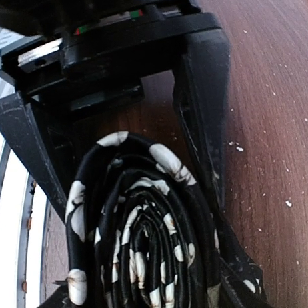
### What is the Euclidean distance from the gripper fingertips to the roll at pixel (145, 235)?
roughly 2.3 centimetres

